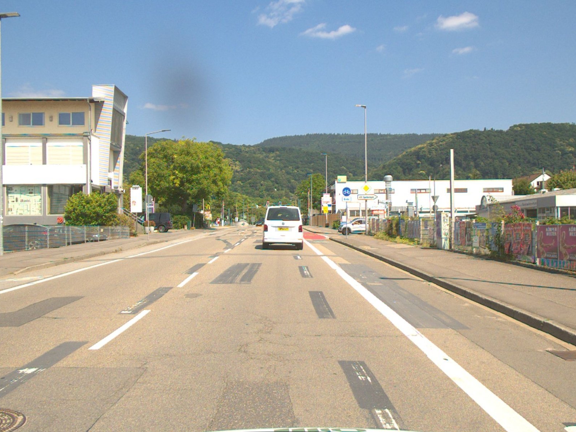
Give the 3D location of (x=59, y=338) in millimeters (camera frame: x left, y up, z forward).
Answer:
(2925, -1499, 7469)

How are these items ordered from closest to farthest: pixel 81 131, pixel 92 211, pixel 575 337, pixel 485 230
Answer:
pixel 575 337 → pixel 485 230 → pixel 92 211 → pixel 81 131

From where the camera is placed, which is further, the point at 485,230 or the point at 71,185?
the point at 71,185

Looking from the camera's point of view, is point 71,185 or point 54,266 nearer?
point 54,266

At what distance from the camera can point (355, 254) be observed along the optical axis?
80.3 ft

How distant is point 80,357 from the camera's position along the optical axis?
6.41m

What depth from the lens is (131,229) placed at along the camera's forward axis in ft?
159

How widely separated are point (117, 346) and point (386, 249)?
19109mm

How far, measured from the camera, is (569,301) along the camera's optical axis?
383 inches

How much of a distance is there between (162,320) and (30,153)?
46.1m

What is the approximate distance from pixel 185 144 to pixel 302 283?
63192 millimetres

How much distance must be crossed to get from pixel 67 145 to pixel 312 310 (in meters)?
45.0

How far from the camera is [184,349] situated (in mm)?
6820

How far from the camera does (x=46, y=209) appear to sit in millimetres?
49523

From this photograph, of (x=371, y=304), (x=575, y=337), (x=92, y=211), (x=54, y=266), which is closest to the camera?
(x=575, y=337)

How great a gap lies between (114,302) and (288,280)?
481cm

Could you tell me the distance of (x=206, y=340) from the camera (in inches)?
287

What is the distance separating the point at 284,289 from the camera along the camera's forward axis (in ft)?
41.6

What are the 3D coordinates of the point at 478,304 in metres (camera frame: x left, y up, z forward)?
(-3.53, -1.56, 10.75)

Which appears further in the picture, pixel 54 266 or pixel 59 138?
pixel 59 138

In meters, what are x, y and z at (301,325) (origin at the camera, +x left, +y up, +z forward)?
(-0.20, -1.52, 8.47)

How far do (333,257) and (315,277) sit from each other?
281 inches

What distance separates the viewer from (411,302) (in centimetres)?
1084
